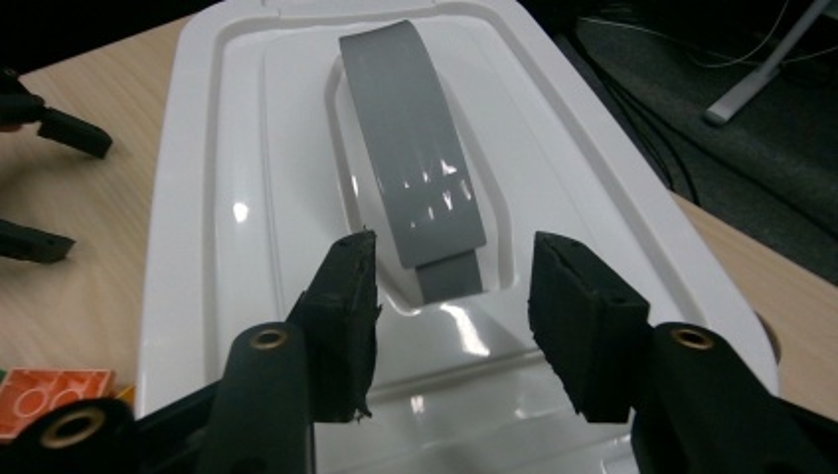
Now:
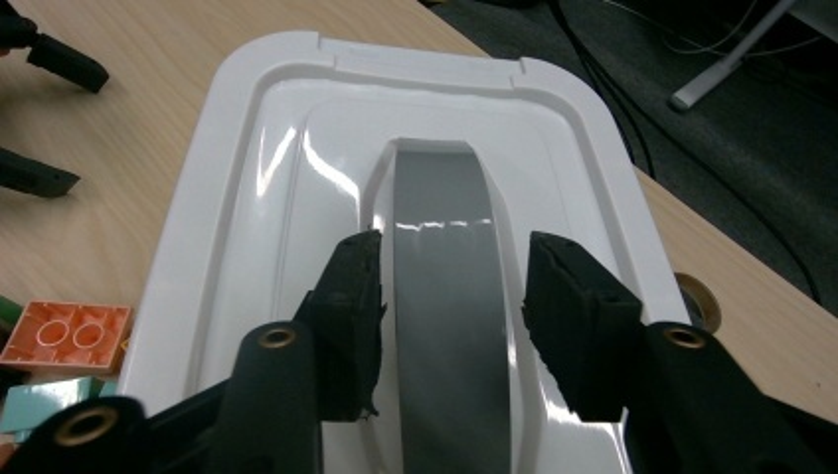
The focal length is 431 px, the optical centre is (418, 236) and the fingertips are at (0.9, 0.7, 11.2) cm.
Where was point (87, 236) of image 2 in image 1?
[82, 298]
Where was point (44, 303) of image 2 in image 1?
[26, 370]
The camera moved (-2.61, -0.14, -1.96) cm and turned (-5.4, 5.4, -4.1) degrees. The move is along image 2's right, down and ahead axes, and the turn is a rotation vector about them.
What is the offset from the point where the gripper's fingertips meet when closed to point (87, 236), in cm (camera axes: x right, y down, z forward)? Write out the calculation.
In image 1: (82, 298)
Lens distortion: small
Without the rotation = (82, 298) rotated by (5.4, -5.4, 4.1) degrees = (12, 233)
Parallax in x = 12 − 87 = -75 px
Pixels from centre = 12 − 418 = -406 px
Depth = (focal length × move right − pixels from centre × move ahead) ÷ parallax = (431 × (-2.61) − (-406) × (-1.96)) ÷ (-75) = (-1124.91 − 795.76) ÷ (-75) = -1920.67 ÷ (-75) = 25.6 cm
Right of the camera = (x − centre x) × depth ÷ focal length = (87 − 418) × 25.6 ÷ 431 = -19.7 cm
Down from the camera = (y − centre y) × depth ÷ focal length = (236 − 236) × 25.6 ÷ 431 = 0.0 cm
From the fingertips = (right, down, depth) − fingertips = (-19.7, 0.0, 25.6) − (0.9, 0.7, 11.2) = (-20.6, -0.7, 14.4) cm
Between the fingers? no
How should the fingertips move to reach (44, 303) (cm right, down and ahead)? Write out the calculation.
In image 1: (26, 370)
Lens distortion: small
Without the rotation = (26, 370) rotated by (5.4, -5.4, 4.1) degrees = (-53, 306)
Parallax in x = -53 − 44 = -97 px
Pixels from centre = -53 − 418 = -471 px
Depth = (focal length × move right − pixels from centre × move ahead) ÷ parallax = (431 × (-2.61) − (-471) × (-1.96)) ÷ (-97) = (-1124.91 − 923.16) ÷ (-97) = -2048.07 ÷ (-97) = 21.1 cm
Right of the camera ≈ -18.5 cm
Down from the camera ≈ 3.3 cm
From the fingertips = (right, down, depth) − fingertips = (-18.5, 3.3, 21.1) − (0.9, 0.7, 11.2) = (-19.4, 2.6, 9.9) cm
Between the fingers? no
